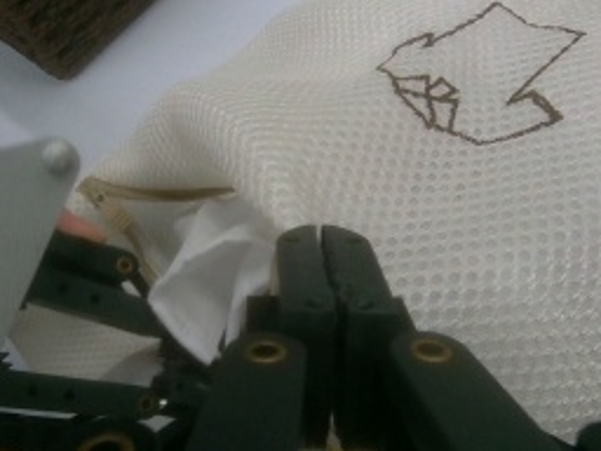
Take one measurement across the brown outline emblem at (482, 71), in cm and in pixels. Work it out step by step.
True size: about 6.0 cm
Endpoints: (400, 42), (544, 93)
Size in the image = sqrt((544 - 400)^2 + (93 - 42)^2) = 153 px
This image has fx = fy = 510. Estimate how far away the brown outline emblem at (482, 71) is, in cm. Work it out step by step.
Distance from the camera = focal length * true size / size in the image = 510 * 6.0 / 153 = 20.0 cm
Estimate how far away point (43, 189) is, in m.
0.09
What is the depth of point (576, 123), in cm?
16.6
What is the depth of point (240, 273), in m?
0.16
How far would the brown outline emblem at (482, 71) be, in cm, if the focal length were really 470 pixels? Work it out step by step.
Distance from the camera = focal length * true size / size in the image = 470 * 6.0 / 153 = 18.4 cm
